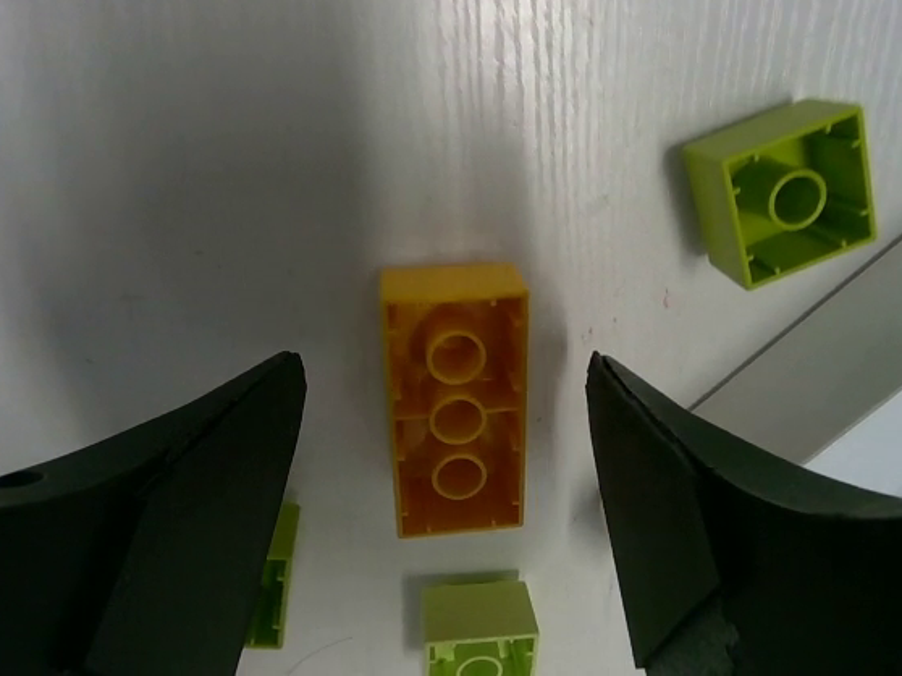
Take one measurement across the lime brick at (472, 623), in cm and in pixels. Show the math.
Real span ≈ 3.2 cm
Endpoints: (421, 623), (537, 623)
Span in the image = 537 − 421 = 116 px
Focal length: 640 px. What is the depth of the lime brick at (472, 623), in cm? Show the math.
Depth = focal length × real span / span in the image = 640 × 3.2 / 116 = 17.7 cm
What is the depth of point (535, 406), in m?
0.172
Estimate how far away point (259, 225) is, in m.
0.145
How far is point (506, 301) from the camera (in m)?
0.138
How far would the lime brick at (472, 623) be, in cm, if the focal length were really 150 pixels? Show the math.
Depth = focal length × real span / span in the image = 150 × 3.2 / 116 = 4.1 cm
